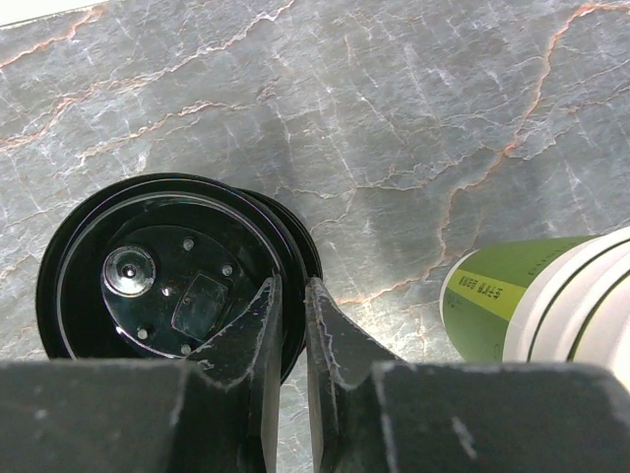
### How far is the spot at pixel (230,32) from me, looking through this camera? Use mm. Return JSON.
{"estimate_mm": 220}

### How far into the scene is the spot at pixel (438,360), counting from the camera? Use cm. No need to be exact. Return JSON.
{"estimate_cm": 23}

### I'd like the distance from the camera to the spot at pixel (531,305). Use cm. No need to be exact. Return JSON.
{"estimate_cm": 13}

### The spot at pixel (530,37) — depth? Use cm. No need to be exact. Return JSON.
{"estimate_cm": 23}

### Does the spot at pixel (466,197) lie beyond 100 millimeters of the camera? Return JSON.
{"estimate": true}

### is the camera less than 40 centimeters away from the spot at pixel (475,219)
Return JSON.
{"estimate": true}

